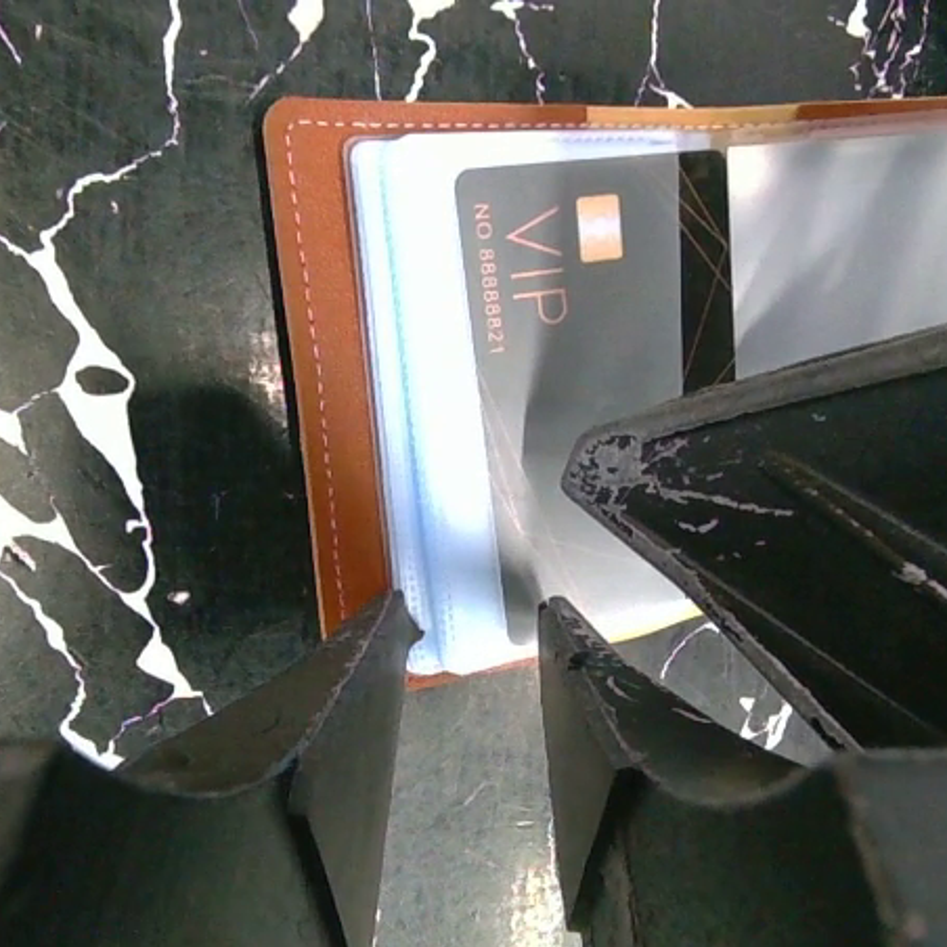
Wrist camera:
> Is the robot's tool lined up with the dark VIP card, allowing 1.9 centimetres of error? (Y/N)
N
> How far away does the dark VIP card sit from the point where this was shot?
~14.6 centimetres
